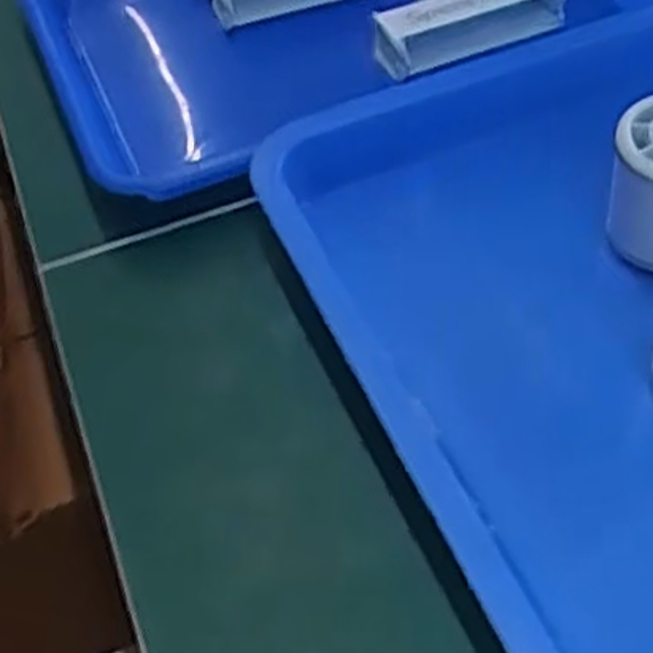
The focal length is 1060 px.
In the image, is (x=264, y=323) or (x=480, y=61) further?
(x=480, y=61)

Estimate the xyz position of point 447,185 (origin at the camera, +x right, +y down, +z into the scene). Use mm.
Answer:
(60, -70, 519)

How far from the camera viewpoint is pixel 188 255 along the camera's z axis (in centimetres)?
50.1

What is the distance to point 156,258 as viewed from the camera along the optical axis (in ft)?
1.654

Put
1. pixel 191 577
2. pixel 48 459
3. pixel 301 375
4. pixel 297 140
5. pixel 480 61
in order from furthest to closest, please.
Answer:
pixel 48 459
pixel 480 61
pixel 297 140
pixel 301 375
pixel 191 577

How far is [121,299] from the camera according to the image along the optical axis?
0.511 m

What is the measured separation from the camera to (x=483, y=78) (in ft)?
1.674

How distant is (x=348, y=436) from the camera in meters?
0.408

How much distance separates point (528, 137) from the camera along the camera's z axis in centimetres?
52.3

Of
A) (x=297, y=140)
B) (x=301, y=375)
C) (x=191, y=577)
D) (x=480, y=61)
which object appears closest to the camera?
(x=191, y=577)

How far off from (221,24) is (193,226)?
0.590 ft

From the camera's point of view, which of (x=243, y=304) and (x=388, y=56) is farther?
(x=388, y=56)

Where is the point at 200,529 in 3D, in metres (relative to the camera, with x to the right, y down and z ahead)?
(-0.048, 0.078, 0.407)

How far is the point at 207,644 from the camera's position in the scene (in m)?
0.371

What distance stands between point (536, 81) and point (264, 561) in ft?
0.909

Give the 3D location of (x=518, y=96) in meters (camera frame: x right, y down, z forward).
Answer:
(0.095, -0.114, 0.520)

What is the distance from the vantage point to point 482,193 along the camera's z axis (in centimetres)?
51.9

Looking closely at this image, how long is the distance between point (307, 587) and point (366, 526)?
3.0 cm

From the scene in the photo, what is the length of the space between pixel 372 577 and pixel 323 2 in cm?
37.1

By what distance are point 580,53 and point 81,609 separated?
0.539m

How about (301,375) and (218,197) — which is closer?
(301,375)

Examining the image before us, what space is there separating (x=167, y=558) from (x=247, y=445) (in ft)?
0.178

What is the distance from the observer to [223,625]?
37.5 centimetres
